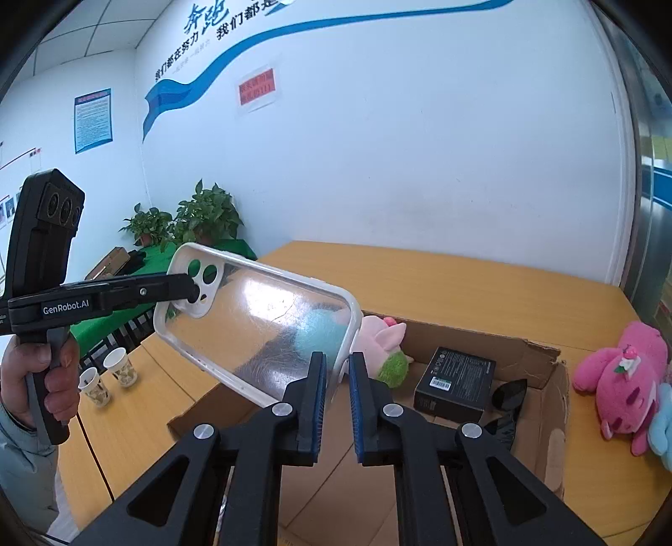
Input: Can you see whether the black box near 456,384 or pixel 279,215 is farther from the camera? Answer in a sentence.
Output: In terms of distance to the camera, between the black box near 456,384 and pixel 279,215 the larger belongs to pixel 279,215.
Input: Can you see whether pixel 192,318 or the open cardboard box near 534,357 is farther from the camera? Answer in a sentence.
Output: In terms of distance to the camera, between pixel 192,318 and the open cardboard box near 534,357 the larger belongs to the open cardboard box near 534,357.
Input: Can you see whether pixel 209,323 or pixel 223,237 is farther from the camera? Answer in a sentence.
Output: In terms of distance to the camera, between pixel 209,323 and pixel 223,237 the larger belongs to pixel 223,237.
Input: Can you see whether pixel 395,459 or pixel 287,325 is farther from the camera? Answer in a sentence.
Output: In terms of distance to the camera, between pixel 395,459 and pixel 287,325 the larger belongs to pixel 287,325.
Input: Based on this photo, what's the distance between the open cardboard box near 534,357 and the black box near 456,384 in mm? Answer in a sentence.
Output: The black box near 456,384 lies at a distance from the open cardboard box near 534,357 of about 141 mm.
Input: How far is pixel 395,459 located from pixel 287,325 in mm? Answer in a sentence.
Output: A straight line from pixel 395,459 to pixel 287,325 would be 116 mm long.
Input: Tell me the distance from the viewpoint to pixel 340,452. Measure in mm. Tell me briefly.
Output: Looking through the camera, pixel 340,452 is about 293 mm away.
